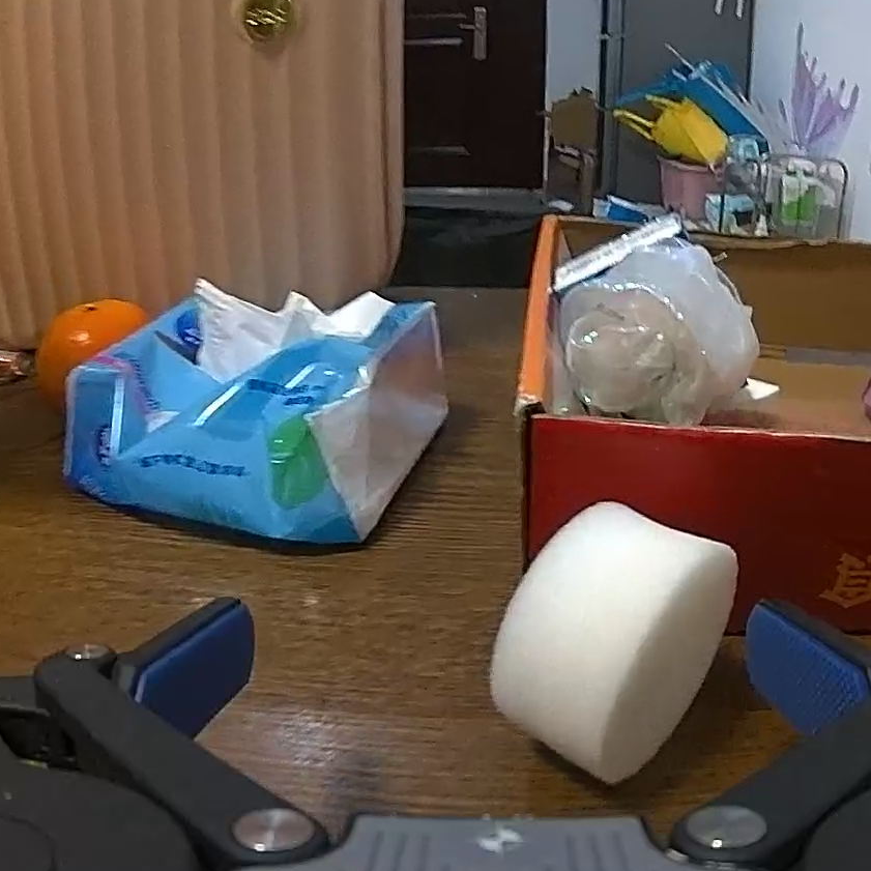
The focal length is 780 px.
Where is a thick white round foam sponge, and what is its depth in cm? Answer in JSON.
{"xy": [611, 656], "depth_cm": 14.2}
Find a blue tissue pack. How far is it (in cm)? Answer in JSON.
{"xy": [259, 428], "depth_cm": 24.9}
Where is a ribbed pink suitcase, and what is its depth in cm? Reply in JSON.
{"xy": [145, 117], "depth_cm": 32.4}
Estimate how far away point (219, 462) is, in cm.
24.4
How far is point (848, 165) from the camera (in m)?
1.783
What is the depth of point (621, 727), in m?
0.148
